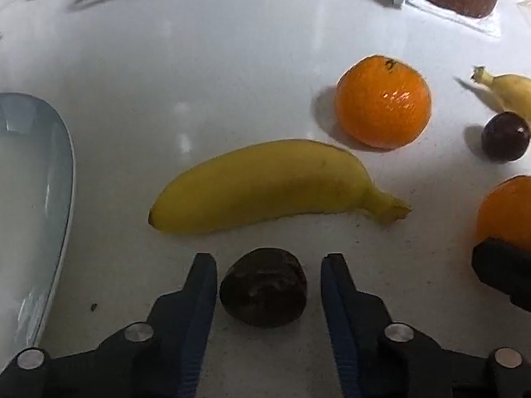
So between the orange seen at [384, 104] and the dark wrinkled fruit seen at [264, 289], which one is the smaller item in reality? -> The dark wrinkled fruit.
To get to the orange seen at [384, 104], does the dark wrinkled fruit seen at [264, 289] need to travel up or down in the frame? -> Up.
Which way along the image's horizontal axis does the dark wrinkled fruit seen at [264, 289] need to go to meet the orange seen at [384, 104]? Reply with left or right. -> Right.
